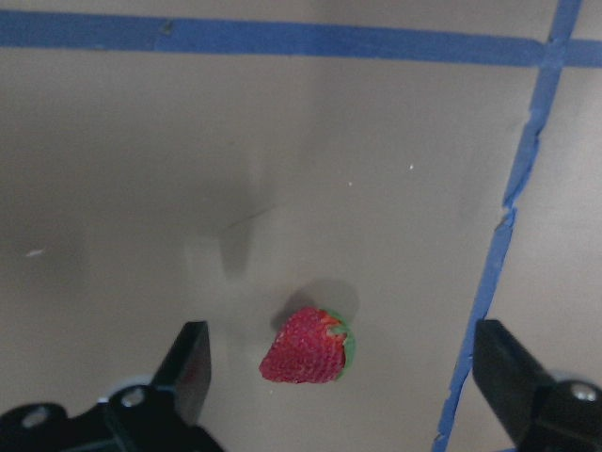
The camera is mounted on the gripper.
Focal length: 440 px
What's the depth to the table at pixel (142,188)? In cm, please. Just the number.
15.1

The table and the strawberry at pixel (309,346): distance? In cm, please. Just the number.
8.4

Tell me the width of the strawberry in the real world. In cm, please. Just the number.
2.9

